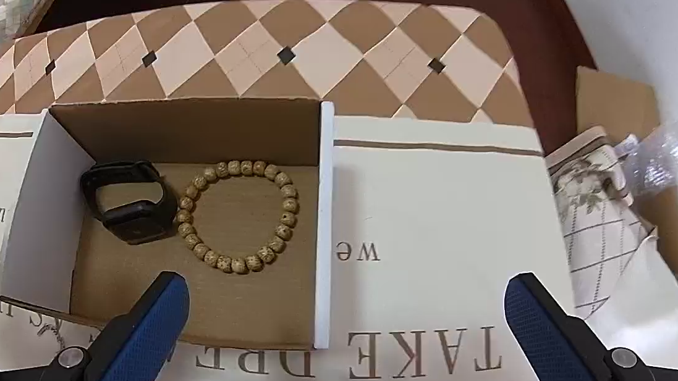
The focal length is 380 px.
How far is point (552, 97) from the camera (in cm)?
87.9
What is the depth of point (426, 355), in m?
0.20
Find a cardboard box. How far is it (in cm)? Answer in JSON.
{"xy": [611, 102], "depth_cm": 57.9}
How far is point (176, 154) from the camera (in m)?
0.23
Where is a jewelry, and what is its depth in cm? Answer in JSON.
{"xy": [274, 247], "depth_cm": 21.9}
